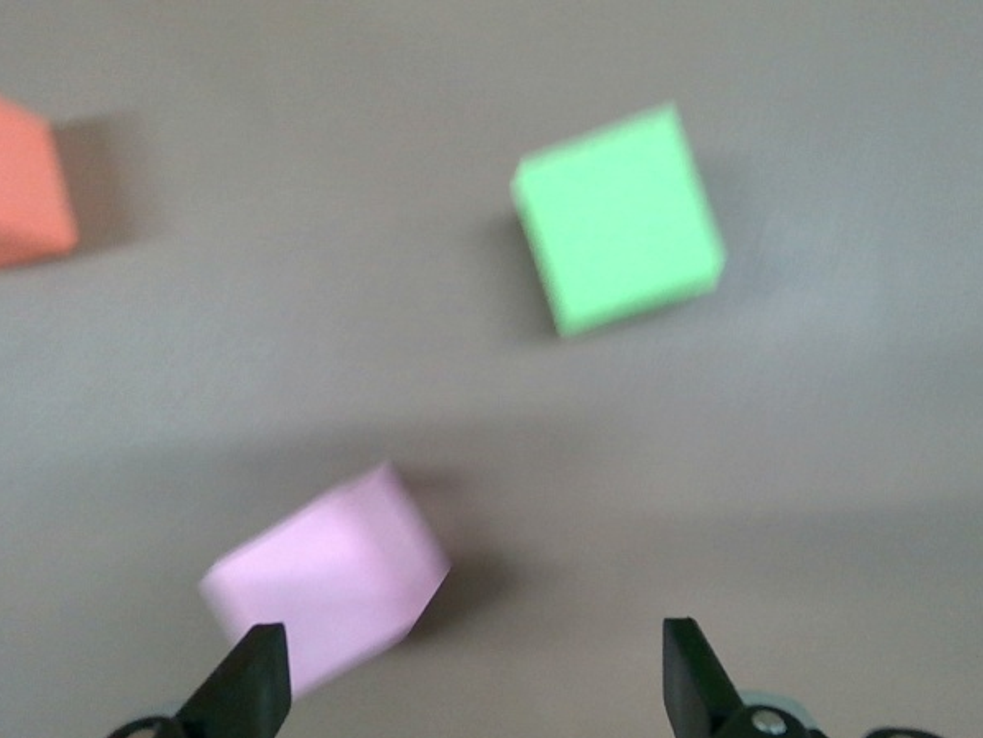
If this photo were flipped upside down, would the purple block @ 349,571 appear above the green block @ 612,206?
Yes
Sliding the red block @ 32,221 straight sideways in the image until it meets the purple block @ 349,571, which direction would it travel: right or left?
Right
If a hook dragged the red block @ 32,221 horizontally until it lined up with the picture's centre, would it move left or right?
Right
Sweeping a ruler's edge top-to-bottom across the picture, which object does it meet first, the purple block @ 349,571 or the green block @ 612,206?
The green block
